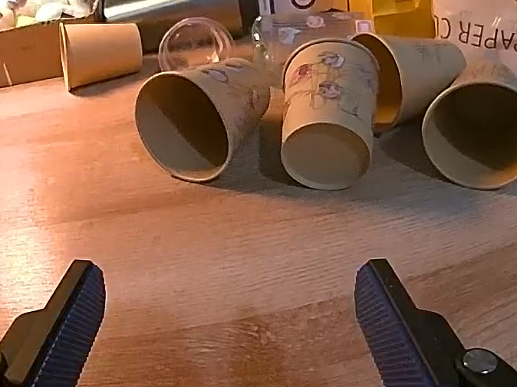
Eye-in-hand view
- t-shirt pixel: not in frame
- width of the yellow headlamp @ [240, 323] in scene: no yellow headlamp in view
